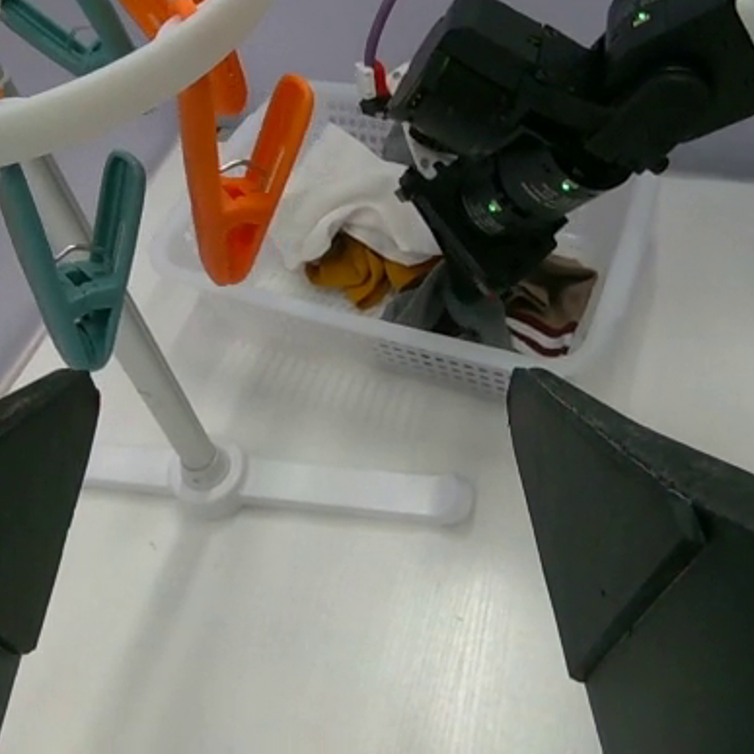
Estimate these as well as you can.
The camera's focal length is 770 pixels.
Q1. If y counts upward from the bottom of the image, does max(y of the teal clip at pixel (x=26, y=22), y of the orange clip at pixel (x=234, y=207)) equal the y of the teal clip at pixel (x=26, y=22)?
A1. Yes.

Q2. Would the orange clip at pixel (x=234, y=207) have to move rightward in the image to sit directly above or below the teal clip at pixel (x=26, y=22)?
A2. No.

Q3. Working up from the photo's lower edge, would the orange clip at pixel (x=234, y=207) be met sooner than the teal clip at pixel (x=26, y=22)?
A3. Yes.

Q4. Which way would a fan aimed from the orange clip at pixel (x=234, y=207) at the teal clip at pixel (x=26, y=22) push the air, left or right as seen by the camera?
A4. Left.

